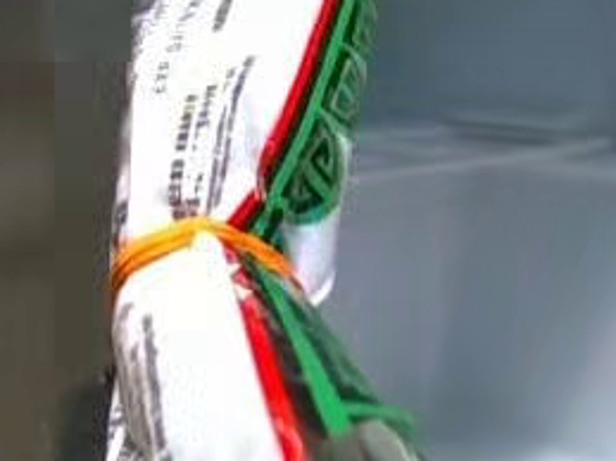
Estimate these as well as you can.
Query: Which lies at the greater depth: point (498, 412) or the white packet @ (227, 262)?
Result: point (498, 412)
Query: Which one is more in the foreground, point (448, 127) or point (315, 74)?
Result: point (315, 74)
Query: Is point (186, 210) nearer to the point the photo was taken from than point (514, 376)?
Result: yes
Query: What's the range from the camera to point (210, 338), in millimetres?
Result: approx. 65 mm
Query: i need the depth for point (293, 136)
Give it in millimetres.
Result: approx. 90 mm
Query: Roughly how far is the white packet @ (227, 262) from point (514, 376) in the actual scene, in millimetres?
Result: approx. 533 mm
Query: Distance from point (293, 136) to point (210, 338), in millimetres?
Result: approx. 30 mm
